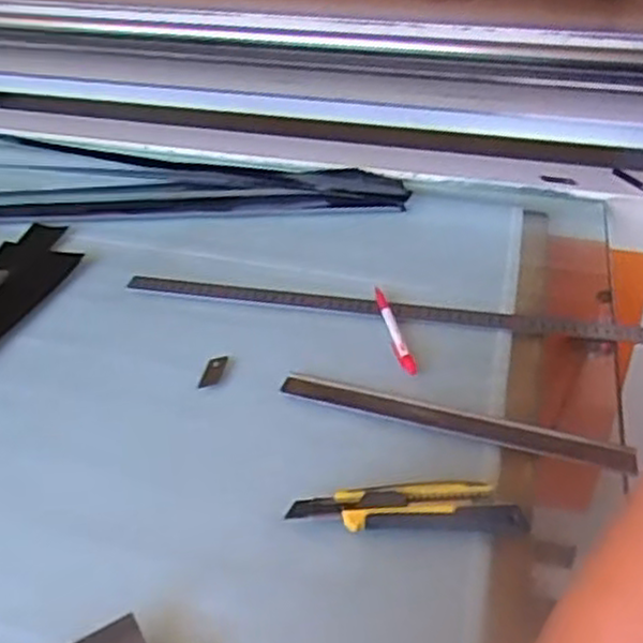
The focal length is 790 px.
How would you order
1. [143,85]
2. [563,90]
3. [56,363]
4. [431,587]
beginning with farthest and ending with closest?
[143,85] > [563,90] > [56,363] > [431,587]

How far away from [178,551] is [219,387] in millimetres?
176

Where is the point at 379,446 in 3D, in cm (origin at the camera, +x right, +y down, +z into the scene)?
(4.7, 10.0, 64.9)

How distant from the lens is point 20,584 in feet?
1.793

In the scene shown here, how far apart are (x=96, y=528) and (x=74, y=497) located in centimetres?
3.7

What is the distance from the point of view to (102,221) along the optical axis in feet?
3.230

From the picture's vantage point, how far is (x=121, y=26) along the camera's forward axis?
1103 millimetres

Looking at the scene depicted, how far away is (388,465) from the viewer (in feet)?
2.081

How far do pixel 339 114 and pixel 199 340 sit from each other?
0.470 meters

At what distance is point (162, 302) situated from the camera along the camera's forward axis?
2.696 feet

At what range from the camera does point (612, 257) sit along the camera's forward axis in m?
1.042

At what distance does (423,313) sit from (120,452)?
1.077 ft

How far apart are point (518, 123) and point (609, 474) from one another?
551mm

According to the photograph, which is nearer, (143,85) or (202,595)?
(202,595)

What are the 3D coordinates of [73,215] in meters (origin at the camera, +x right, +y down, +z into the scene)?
(-0.314, -0.134, 0.991)

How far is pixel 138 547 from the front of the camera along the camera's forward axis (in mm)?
570

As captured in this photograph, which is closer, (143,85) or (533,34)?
(533,34)

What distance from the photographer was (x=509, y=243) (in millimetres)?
1057

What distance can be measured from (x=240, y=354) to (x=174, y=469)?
15.1 cm

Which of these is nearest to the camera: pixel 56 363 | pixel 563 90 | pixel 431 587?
pixel 431 587

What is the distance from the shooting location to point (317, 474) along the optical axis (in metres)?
0.628

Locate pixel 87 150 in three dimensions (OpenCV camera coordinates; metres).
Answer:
(-0.348, -0.254, 1.158)

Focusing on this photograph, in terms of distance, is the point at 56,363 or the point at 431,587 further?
the point at 56,363
